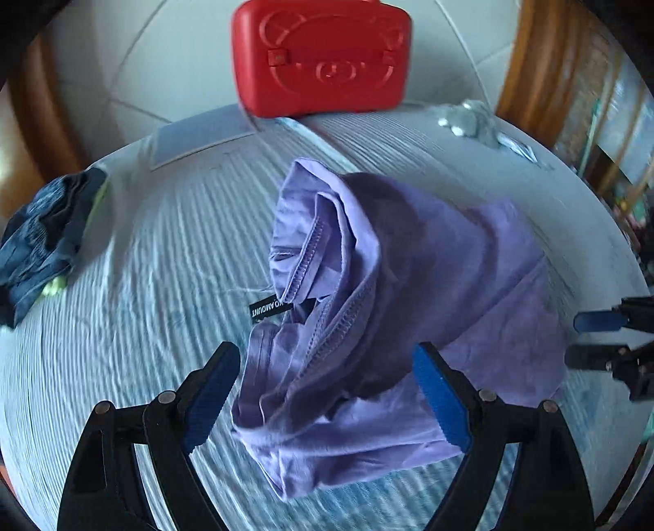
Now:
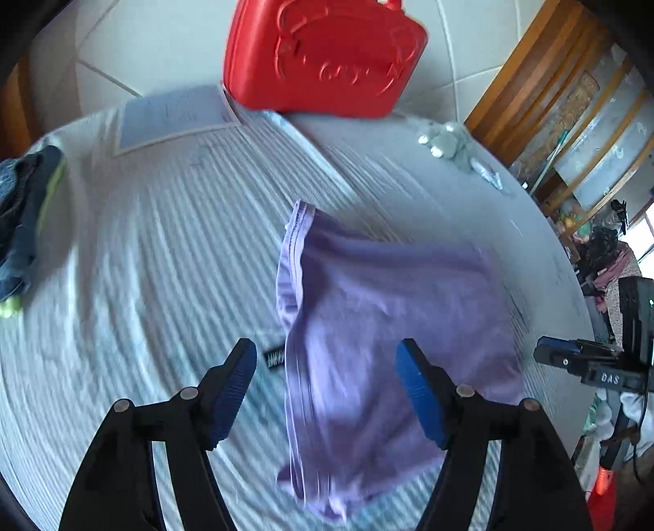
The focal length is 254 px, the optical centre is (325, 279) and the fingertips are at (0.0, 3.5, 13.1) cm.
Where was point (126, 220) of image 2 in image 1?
[155, 215]
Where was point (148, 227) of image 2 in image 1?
[171, 217]
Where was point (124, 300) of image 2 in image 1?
[145, 272]
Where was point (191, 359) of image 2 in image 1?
[187, 313]
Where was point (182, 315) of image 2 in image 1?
[187, 280]
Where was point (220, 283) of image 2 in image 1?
[223, 252]
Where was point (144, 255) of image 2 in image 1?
[165, 238]
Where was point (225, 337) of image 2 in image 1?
[219, 295]
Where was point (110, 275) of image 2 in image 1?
[138, 255]
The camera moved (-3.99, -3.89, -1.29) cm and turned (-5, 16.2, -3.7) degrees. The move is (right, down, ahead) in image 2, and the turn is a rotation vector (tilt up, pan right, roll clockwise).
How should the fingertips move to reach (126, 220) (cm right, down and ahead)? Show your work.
Match in image 1: (155, 215)
Lens distortion: too large to triangulate
Estimated depth: about 22.1 cm
Right of the camera: about -23.0 cm
Down from the camera: about -6.9 cm
From the fingertips = (right, down, depth) - fingertips = (-23.0, -6.9, 22.1) - (0.0, 3.5, 13.1) = (-23.0, -10.4, 9.0) cm
If I closed now, would that point be between the fingertips? no
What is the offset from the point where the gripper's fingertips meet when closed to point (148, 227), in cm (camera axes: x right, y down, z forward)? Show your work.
Match in image 1: (171, 217)
Lens distortion: too large to triangulate
Estimated depth: about 22.7 cm
Right of the camera: about -19.6 cm
Down from the camera: about -5.8 cm
From the fingertips = (right, down, depth) - fingertips = (-19.6, -5.8, 22.7) - (0.0, 3.5, 13.1) = (-19.6, -9.3, 9.6) cm
If I closed now, would that point be between the fingertips? no
